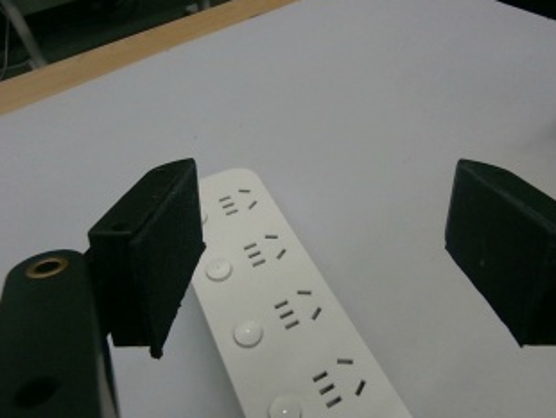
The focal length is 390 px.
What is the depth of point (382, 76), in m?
0.405
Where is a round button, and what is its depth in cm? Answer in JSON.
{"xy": [248, 332], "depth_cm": 19.9}
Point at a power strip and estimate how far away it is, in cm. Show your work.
Position in the image: (304, 370)
Opposite edges: (221, 353), (327, 285)
Size in the image = √((327 - 221)² + (353 - 285)²) = 126 px
Real size ≈ 6.6 cm
Distance = focal length × real size / size in the image = 390 × 6.6 / 126 = 20.4 cm
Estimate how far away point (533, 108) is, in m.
0.369
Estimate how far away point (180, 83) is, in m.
0.396
